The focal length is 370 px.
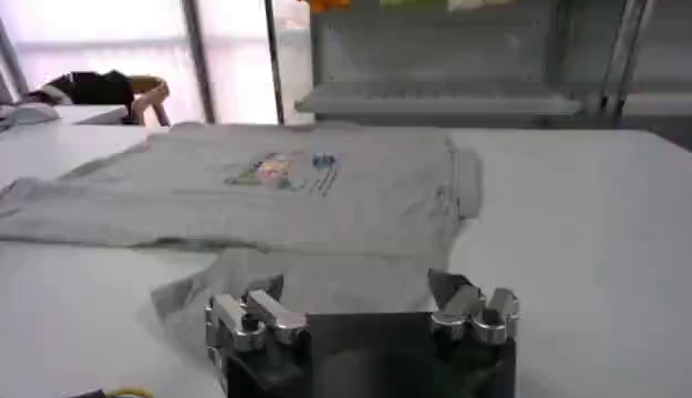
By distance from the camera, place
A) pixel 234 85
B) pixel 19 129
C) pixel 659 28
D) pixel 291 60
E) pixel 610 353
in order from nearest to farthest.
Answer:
pixel 610 353 < pixel 19 129 < pixel 659 28 < pixel 291 60 < pixel 234 85

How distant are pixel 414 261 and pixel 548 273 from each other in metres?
0.11

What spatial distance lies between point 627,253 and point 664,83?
1.32 metres

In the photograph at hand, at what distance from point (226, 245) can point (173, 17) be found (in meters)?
1.95

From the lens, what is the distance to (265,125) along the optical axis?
735 millimetres

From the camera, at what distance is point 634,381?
0.20 metres

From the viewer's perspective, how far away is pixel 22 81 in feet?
7.22

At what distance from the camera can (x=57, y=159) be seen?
62.5 cm

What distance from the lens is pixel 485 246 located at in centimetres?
32.8

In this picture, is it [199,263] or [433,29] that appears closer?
[199,263]

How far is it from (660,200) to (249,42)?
184.0 centimetres

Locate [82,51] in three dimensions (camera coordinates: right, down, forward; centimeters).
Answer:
(-147.6, -82.3, 205.9)

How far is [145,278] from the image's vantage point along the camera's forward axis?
313 millimetres

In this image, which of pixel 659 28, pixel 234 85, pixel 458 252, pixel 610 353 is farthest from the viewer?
pixel 234 85

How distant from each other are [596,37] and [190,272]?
1548 millimetres

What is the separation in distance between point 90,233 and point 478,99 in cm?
107.8

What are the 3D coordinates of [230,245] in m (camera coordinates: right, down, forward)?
(-0.112, 0.045, 0.356)

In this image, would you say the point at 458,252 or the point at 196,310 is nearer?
the point at 196,310

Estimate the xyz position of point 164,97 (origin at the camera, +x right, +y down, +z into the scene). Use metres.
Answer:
(-0.856, -0.479, 1.734)

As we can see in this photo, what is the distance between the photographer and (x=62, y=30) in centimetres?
202.9

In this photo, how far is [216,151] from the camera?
0.62 meters

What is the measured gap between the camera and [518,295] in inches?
10.60
